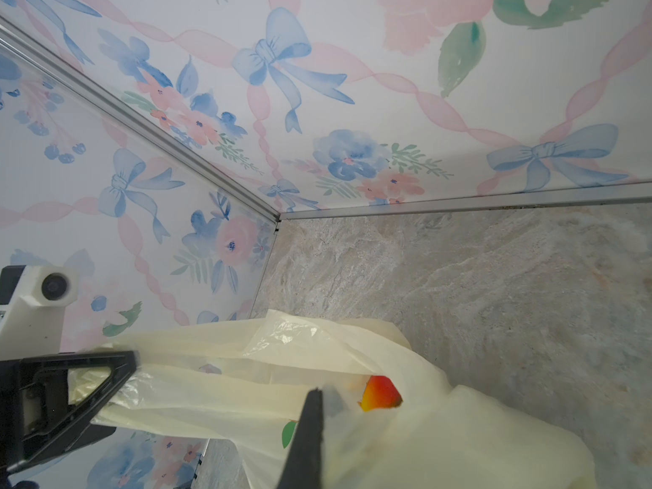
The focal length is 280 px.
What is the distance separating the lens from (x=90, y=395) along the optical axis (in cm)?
19.5

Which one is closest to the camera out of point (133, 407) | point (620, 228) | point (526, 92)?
point (133, 407)

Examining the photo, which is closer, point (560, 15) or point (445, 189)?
point (560, 15)

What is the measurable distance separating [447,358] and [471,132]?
324 millimetres

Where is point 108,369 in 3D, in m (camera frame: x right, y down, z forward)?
(-0.158, 0.085, 0.203)

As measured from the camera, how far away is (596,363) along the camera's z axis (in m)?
0.350

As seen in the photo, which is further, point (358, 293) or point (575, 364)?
point (358, 293)

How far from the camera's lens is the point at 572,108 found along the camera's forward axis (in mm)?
344

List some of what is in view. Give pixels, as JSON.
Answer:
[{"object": "red-yellow mango", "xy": [380, 393]}]

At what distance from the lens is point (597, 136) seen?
366mm

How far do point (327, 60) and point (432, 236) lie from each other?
336 mm

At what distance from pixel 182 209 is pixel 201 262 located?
138 millimetres

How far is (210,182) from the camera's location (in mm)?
769

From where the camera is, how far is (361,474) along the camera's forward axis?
4.38 inches

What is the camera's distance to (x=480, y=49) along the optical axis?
0.317 metres

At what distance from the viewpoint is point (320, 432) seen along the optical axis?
72 millimetres

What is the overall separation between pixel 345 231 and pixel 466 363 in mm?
362

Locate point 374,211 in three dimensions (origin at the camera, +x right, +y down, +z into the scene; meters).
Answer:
(0.112, -0.072, 0.666)
